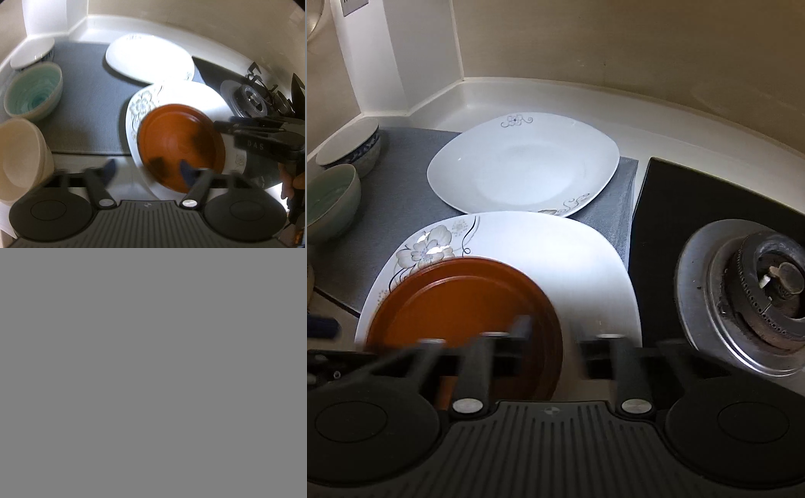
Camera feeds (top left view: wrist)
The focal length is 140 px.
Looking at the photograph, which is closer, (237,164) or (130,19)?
(237,164)

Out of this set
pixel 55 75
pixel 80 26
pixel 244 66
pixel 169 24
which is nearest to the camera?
pixel 55 75

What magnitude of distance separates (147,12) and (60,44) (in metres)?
0.28

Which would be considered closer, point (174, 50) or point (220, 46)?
point (174, 50)

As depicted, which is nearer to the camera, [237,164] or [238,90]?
[237,164]

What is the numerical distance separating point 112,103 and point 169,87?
4.04 inches

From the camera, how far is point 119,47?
11.77 inches

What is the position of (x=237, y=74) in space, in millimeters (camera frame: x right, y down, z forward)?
(327, -194, 425)

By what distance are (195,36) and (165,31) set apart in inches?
4.30

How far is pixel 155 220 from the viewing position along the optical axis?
0.05 metres

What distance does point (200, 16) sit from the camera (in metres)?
0.35

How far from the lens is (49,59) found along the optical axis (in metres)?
0.21

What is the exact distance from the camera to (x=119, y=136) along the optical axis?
0.21 metres

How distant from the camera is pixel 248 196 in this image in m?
0.05

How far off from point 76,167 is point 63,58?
0.25 meters

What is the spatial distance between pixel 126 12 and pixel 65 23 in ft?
0.68

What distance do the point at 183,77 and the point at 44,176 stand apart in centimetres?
31.0

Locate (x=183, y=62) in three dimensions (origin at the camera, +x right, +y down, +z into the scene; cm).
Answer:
(8.4, -16.1, 32.3)

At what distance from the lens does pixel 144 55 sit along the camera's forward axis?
321mm

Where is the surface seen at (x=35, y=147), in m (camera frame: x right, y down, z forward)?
(-0.139, 0.025, 0.128)

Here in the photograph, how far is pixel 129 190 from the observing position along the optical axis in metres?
0.18

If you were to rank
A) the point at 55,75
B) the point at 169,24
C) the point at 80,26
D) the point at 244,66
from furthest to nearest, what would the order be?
the point at 244,66, the point at 169,24, the point at 80,26, the point at 55,75

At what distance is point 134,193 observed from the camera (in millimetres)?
178
